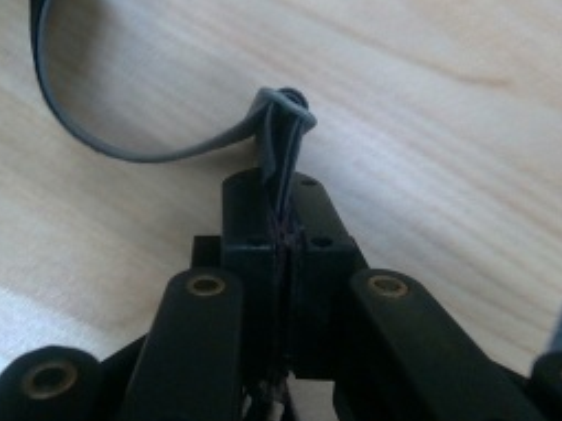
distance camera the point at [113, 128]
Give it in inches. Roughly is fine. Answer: ~4 inches.
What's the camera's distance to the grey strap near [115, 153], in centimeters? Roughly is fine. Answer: ~11 centimeters.
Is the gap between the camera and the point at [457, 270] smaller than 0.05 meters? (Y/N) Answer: N.
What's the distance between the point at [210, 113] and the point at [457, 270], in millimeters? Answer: ~76 millimeters.
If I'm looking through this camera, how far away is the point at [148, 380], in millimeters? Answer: ~53 millimeters.
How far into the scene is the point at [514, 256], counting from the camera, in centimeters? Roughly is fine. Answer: ~14 centimeters.
